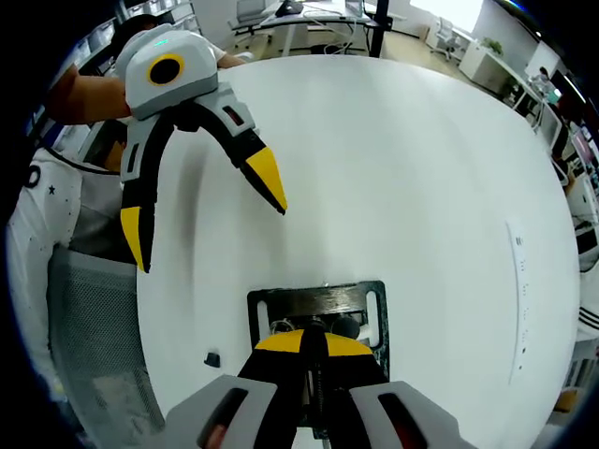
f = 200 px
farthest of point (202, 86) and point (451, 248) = point (451, 248)
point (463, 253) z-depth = 20 centimeters
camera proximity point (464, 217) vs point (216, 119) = point (216, 119)
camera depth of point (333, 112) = 26 centimeters
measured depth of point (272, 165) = 13 centimeters
